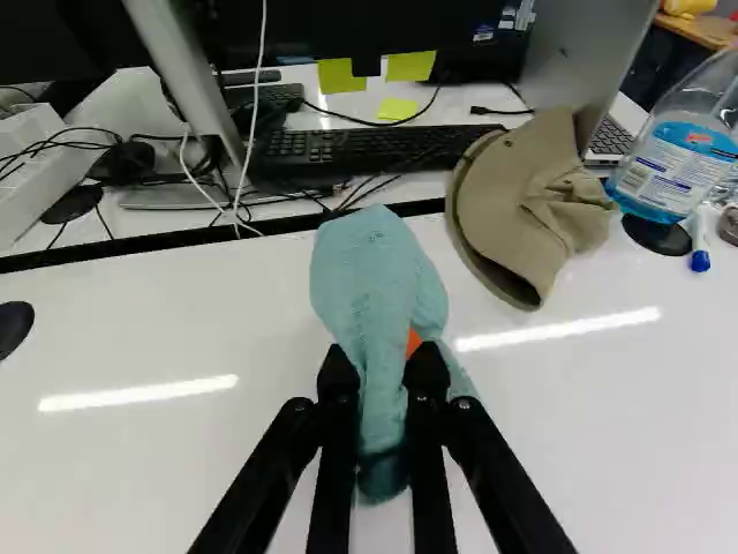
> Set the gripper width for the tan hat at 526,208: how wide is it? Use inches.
8.6 inches
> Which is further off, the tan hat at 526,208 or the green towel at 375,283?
The tan hat
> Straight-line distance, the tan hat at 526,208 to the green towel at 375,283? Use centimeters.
31.2 centimeters
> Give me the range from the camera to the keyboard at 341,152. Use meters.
0.418 meters
